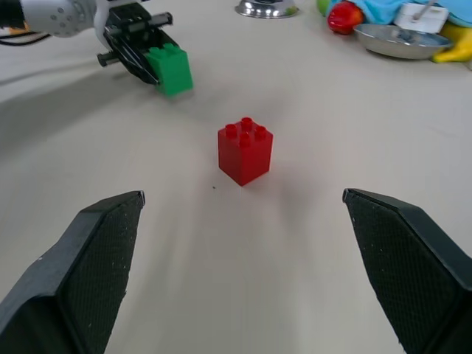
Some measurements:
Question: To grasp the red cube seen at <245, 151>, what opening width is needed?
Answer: around 0.044 m

